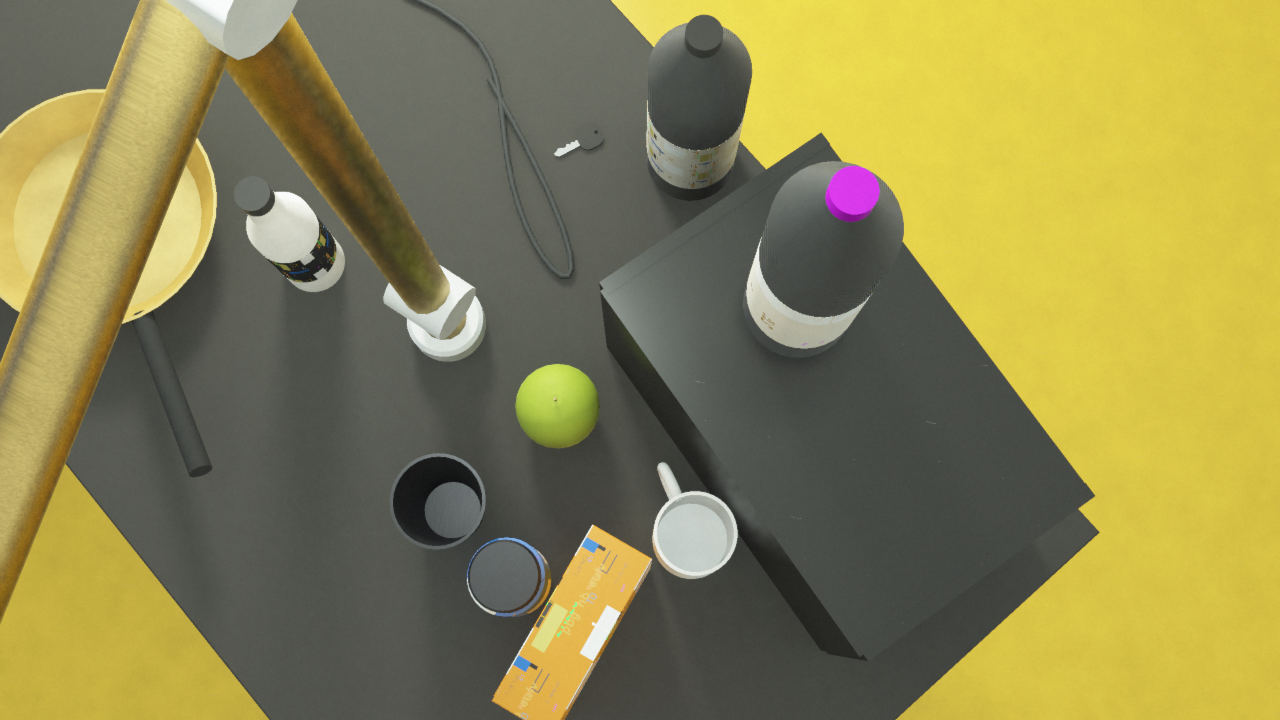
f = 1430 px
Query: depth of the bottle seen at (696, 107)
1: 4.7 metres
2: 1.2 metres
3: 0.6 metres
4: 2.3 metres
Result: 2
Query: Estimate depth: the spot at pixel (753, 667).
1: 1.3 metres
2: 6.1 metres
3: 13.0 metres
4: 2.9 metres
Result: 1
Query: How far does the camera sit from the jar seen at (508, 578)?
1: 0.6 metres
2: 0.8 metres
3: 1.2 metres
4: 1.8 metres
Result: 3
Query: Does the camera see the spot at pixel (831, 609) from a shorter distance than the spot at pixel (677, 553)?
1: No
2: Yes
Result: 2
